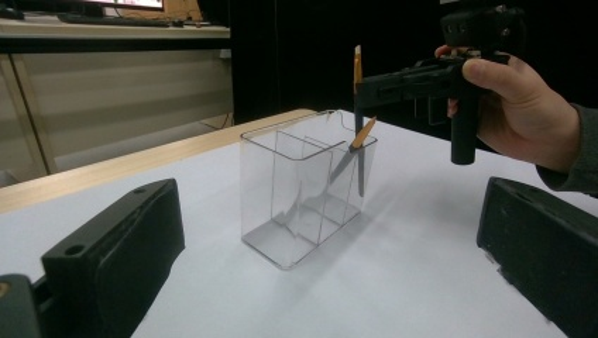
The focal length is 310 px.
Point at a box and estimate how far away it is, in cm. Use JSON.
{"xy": [302, 193], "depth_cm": 22.4}
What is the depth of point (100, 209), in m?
0.301
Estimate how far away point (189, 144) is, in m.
0.506
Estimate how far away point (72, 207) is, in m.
0.300
